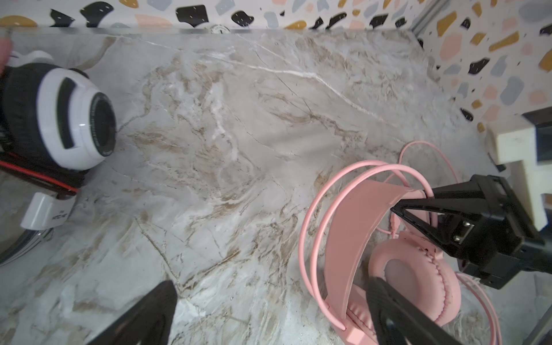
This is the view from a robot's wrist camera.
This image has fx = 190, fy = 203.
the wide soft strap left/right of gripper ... right
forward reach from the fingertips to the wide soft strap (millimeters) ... 107
